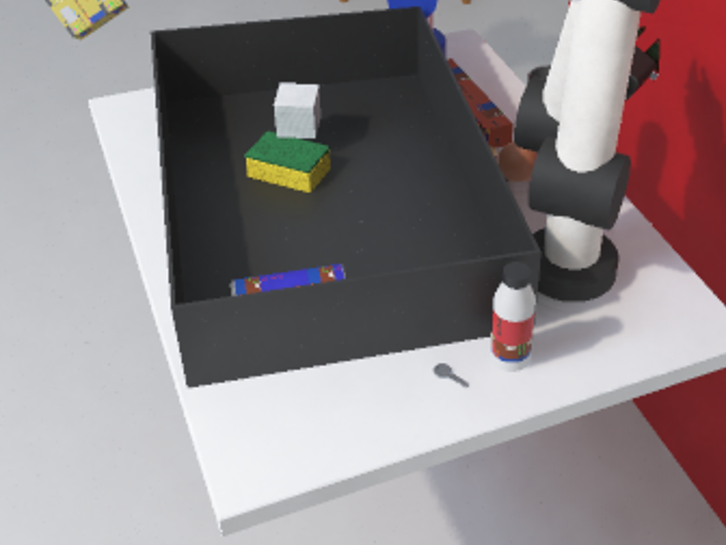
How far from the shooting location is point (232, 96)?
164.1 cm

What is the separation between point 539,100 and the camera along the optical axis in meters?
1.25

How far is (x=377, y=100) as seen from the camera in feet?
5.32

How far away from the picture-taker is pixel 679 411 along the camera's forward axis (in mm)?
1831

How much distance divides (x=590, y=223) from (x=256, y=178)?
1.626 feet

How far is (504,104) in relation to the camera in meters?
1.61

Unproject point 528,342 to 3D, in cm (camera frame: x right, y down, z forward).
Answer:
(18.4, 7.9, 116.9)

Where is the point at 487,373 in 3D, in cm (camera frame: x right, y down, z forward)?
(14.1, 11.4, 119.0)

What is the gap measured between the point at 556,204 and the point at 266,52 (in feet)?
1.98

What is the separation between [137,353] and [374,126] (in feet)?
2.73

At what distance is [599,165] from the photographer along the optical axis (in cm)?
117.3

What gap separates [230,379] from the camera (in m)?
1.20

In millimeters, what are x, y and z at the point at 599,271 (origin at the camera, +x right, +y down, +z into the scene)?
(287, -1, 1260)

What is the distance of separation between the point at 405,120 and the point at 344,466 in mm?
646

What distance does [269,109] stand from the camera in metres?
1.61

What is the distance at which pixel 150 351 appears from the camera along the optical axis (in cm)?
215.7
